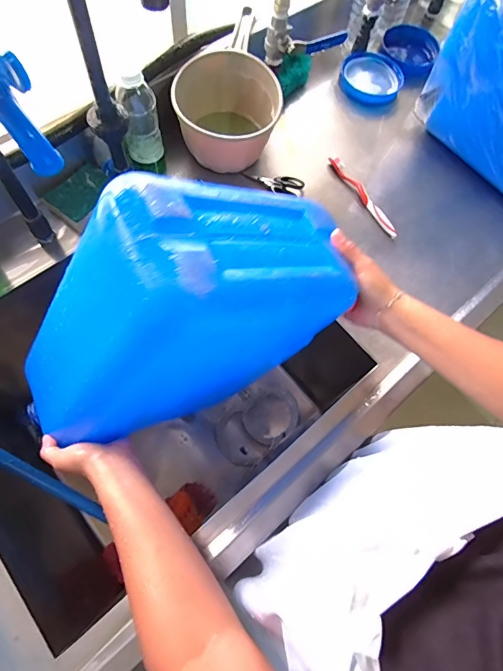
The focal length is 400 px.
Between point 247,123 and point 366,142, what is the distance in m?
0.229

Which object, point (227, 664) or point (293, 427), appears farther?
point (293, 427)

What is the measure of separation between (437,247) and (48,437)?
655 mm

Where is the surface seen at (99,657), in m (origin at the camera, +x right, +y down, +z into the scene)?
(-0.167, 0.354, 0.446)

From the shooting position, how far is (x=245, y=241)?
38.3 centimetres

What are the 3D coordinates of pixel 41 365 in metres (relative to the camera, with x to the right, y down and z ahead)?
(-0.255, 0.036, 0.481)

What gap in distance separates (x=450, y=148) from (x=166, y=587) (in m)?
0.801

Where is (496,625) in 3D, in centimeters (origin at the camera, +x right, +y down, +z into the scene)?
(11.4, 13.4, 19.2)

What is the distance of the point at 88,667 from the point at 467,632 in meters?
0.431

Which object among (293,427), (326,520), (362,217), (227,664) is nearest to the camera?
(227,664)

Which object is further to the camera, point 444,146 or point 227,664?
point 444,146

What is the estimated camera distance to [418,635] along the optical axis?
0.694 ft

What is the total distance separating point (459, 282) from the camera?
0.655 meters

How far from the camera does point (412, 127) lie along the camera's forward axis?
760mm

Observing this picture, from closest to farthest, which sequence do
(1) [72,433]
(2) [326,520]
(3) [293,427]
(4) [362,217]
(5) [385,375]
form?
(2) [326,520] < (1) [72,433] < (5) [385,375] < (4) [362,217] < (3) [293,427]

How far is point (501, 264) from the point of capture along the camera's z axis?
0.674 m

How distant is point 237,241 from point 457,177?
542mm

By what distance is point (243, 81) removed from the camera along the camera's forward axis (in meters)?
0.655

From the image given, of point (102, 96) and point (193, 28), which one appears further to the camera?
point (193, 28)

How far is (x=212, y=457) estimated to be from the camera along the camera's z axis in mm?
872

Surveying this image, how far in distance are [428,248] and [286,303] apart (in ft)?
1.308

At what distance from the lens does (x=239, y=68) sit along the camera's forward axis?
640mm

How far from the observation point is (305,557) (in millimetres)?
363
